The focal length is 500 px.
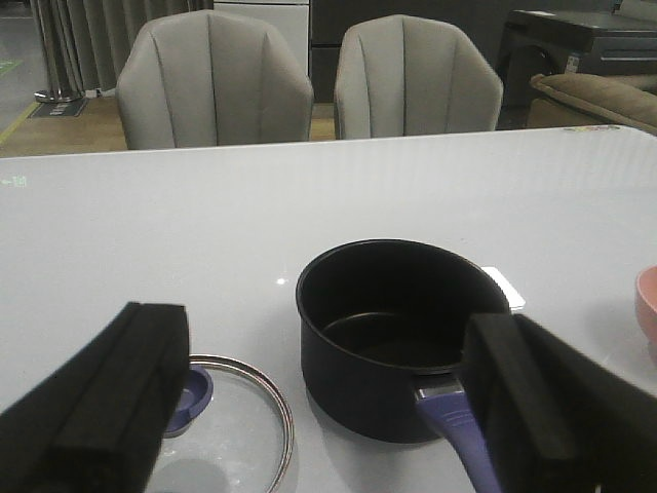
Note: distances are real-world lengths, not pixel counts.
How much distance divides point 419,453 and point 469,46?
1224 mm

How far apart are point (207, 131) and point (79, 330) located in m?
0.93

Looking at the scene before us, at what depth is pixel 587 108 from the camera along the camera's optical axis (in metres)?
1.63

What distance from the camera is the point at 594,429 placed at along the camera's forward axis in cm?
7.4

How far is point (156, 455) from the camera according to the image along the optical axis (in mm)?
88

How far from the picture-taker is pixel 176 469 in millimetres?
369

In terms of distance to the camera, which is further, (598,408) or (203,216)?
(203,216)

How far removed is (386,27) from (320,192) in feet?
2.61

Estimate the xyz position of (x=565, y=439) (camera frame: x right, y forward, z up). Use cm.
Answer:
(3.5, 7.6, -3.2)

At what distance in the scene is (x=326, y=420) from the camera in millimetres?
407

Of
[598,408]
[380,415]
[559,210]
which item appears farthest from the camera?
[559,210]

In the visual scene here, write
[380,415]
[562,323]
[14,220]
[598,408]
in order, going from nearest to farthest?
[598,408]
[380,415]
[562,323]
[14,220]

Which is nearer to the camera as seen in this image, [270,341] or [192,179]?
[270,341]

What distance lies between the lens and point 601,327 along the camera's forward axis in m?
0.51

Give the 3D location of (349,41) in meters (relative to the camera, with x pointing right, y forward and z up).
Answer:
(0.053, 1.327, 0.478)

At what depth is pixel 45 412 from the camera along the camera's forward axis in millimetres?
73

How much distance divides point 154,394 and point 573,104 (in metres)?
1.86

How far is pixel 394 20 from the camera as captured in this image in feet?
4.56

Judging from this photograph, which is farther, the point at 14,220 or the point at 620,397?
the point at 14,220

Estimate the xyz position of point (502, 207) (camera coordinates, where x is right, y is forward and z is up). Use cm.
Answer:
(25.5, 74.5, 2.3)

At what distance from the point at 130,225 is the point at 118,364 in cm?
62.2

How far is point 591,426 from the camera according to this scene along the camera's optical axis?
0.07m

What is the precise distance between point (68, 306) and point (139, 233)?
0.15 metres
